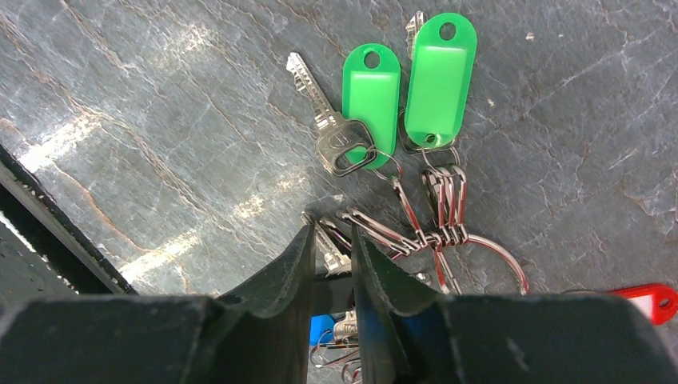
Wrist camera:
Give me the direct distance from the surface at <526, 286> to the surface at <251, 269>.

13.5 cm

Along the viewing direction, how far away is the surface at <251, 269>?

17.3 cm

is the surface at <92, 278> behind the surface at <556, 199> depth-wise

yes

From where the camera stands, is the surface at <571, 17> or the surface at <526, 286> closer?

the surface at <571, 17>

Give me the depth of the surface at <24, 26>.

13.5 cm

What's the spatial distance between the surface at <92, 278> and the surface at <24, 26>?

12.5 cm

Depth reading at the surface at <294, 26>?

12.9 cm

